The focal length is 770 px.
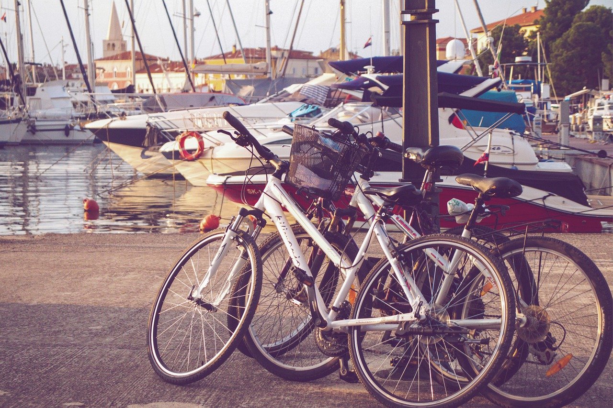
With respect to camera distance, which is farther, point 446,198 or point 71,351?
point 446,198

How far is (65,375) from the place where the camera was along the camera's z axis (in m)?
3.97

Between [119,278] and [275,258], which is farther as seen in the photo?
[119,278]

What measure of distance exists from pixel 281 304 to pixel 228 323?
0.96 feet

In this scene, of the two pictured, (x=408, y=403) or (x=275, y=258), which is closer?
(x=408, y=403)

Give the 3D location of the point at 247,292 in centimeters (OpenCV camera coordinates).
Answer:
(-29, 45, 384)

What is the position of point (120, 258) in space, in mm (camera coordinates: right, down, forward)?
(-1779, 518, 7344)

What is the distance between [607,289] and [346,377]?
1.30 metres

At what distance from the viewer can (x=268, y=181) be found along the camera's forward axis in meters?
3.96

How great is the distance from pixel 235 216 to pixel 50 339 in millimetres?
1553

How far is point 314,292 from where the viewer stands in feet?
12.1

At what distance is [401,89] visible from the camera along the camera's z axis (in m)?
12.0

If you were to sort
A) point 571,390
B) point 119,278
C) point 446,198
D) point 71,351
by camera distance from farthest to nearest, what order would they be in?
point 446,198, point 119,278, point 71,351, point 571,390

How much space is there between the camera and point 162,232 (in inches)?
506

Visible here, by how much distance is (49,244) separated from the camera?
27.0ft

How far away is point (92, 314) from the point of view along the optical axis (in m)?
5.20

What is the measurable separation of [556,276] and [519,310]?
249 millimetres

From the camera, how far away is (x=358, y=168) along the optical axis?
377 centimetres

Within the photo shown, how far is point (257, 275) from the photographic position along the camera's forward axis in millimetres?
3629

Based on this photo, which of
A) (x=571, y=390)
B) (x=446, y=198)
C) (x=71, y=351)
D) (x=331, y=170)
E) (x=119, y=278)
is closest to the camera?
(x=571, y=390)

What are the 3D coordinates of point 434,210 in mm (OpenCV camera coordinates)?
(651, 34, 3916)

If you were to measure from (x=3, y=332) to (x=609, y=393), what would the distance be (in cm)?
353

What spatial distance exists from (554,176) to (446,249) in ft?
28.6
